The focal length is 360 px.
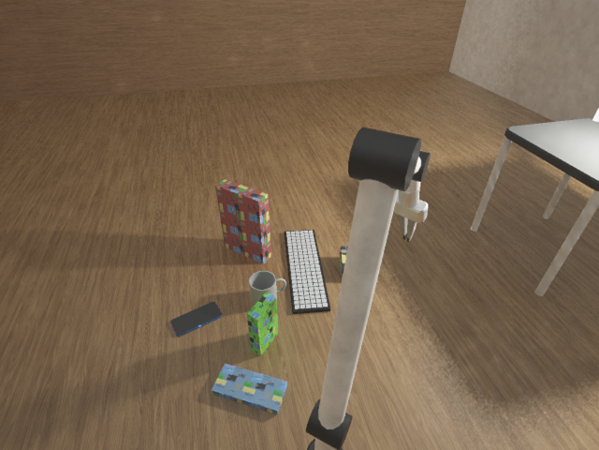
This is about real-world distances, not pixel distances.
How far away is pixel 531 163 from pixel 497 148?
22.2cm

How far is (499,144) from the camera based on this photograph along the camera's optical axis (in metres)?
2.271

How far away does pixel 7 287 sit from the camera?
1.302m

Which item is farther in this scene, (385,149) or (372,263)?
(372,263)

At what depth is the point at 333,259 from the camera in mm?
1430

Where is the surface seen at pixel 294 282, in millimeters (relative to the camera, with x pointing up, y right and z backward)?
(-208, -19, -1306)

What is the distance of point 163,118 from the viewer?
101.63 inches

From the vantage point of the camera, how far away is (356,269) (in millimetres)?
533

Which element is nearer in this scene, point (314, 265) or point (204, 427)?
point (204, 427)

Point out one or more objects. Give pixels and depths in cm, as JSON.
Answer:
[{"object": "phone", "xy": [196, 319], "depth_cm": 118.6}, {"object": "box", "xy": [244, 219], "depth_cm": 131.9}, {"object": "keyboard", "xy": [305, 273], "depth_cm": 134.4}]

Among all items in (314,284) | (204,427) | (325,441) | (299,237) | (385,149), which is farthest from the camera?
(299,237)

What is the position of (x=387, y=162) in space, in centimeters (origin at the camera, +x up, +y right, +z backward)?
(7.6, 10.7, -44.0)

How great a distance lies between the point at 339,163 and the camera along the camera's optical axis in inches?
81.17

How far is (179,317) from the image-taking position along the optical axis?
119.2cm

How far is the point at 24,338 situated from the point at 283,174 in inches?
50.87

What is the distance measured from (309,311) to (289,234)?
404 mm

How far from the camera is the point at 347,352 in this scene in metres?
0.611

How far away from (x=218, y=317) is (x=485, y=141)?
2.022m
